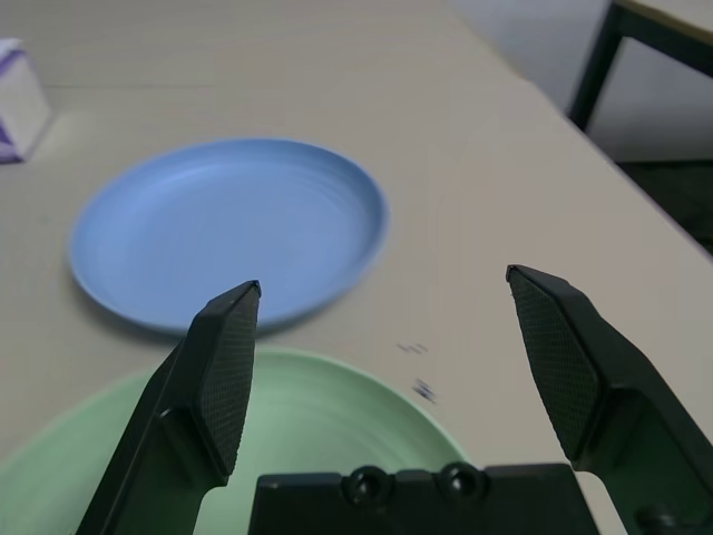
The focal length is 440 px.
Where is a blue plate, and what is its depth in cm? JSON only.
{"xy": [224, 229], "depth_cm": 29.6}
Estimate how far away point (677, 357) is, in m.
0.242
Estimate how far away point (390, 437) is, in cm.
20.0
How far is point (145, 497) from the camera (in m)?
0.070
